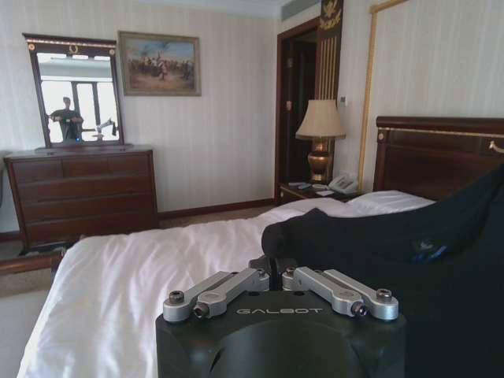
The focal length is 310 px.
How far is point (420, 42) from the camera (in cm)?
196.5
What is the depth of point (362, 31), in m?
2.387
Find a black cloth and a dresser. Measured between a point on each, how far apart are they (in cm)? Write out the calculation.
Black cloth: pixel (68, 127), depth ≈ 292.7 cm
Dresser: pixel (88, 192), depth ≈ 273.3 cm
Difference across the image ≈ 68.0 cm
Depth difference = 292.7 − 273.3 = 19.4 cm
Total distance = √(difference across the image² + depth difference²) = √(68.0² + 19.4²) = 70.7 cm
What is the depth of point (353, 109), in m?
2.557
